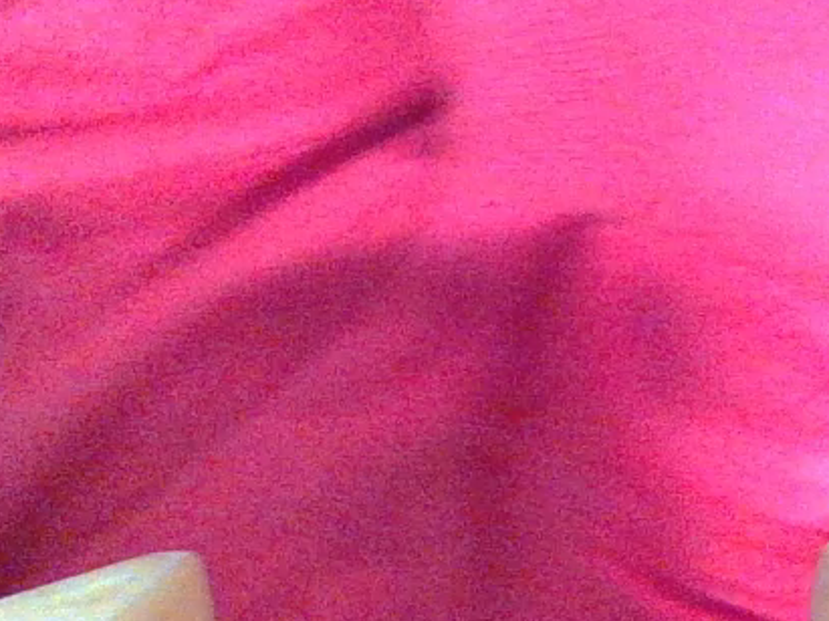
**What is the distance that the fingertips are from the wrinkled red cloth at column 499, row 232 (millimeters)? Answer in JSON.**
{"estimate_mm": 62}

